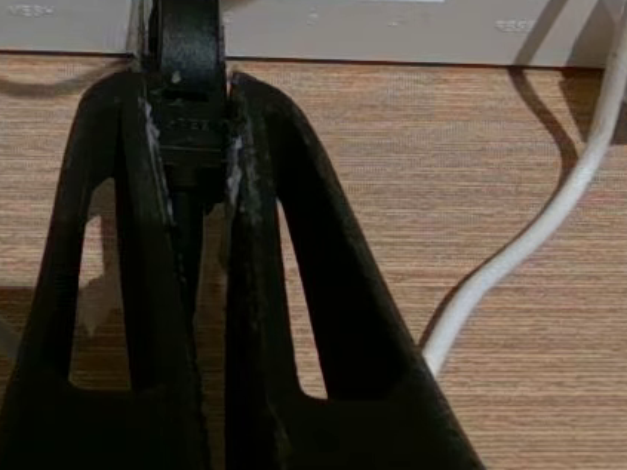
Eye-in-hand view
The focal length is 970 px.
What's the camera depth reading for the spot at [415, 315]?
6.3 inches
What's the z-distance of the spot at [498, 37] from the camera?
7.4 inches
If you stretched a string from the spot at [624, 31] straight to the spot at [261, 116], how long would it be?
3.2 inches
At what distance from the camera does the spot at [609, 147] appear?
7.4 inches
